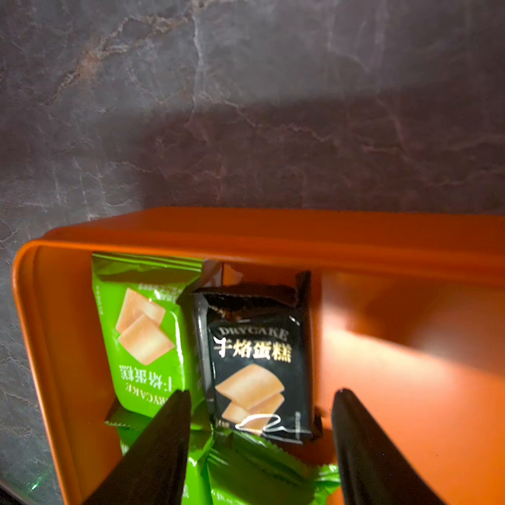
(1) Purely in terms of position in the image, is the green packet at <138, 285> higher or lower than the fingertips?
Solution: Higher.
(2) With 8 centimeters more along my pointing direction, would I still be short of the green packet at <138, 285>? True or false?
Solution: False.
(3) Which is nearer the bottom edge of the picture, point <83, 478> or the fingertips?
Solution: Point <83, 478>.
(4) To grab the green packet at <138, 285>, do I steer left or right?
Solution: Left.
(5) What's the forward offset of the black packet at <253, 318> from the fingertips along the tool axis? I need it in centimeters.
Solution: Approx. 2.8 centimeters.
